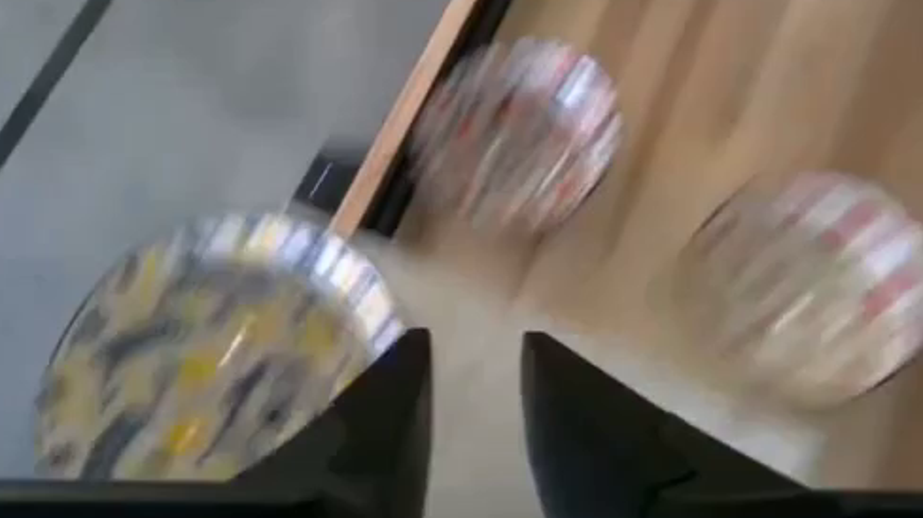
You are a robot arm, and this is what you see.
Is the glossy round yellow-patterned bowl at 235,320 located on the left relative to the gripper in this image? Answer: yes
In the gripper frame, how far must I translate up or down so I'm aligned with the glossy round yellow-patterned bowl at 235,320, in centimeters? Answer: 4.2 centimeters down
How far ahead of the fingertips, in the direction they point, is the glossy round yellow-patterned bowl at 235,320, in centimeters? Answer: 10.4 centimeters
